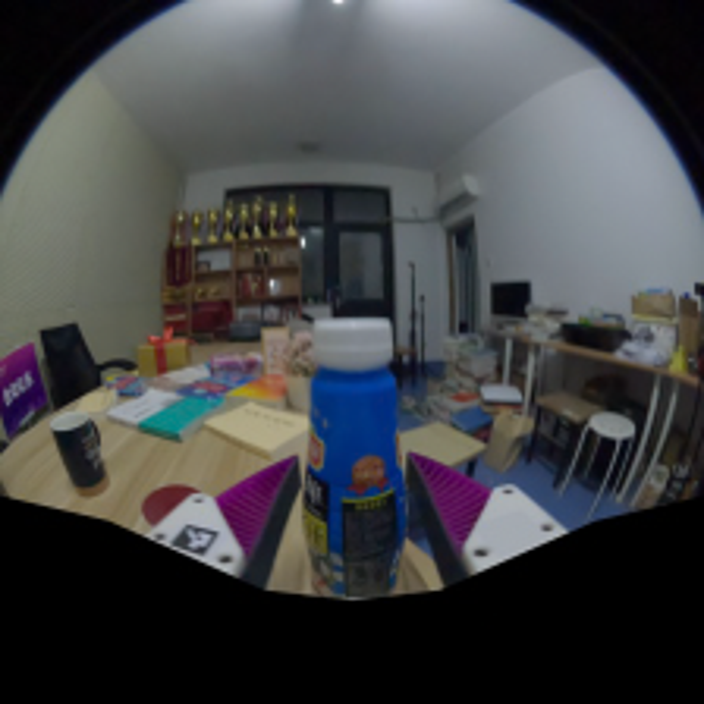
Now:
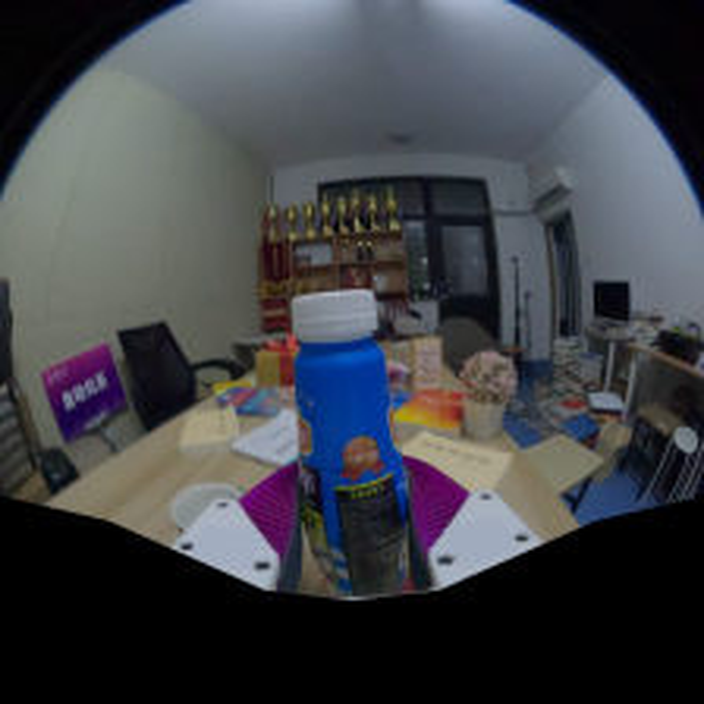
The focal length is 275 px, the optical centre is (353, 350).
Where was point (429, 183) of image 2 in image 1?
[332, 191]
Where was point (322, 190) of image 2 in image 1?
[228, 196]
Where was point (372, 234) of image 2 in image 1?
[270, 240]
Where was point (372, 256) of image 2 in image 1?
[268, 261]
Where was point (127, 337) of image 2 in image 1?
[47, 338]
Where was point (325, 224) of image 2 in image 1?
[227, 230]
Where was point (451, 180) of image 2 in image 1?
[354, 188]
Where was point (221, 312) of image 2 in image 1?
[126, 316]
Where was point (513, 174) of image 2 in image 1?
[420, 182]
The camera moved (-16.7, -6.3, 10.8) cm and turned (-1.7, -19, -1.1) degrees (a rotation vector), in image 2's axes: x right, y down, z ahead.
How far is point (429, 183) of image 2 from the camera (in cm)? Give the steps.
Same point in image 1: (332, 191)
Lens distortion: too large to triangulate
Estimated depth: about 307.6 cm
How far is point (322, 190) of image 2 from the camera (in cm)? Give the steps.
Same point in image 1: (228, 196)
Lens distortion: too large to triangulate
Estimated depth: about 327.2 cm
